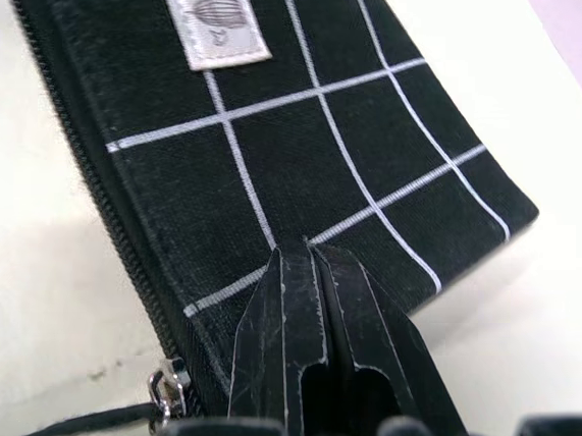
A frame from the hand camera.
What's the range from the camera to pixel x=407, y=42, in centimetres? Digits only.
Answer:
16.5
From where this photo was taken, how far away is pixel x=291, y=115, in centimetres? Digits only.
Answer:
12.3
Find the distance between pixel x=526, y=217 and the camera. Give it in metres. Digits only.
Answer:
0.164
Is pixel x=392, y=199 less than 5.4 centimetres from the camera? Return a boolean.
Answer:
False
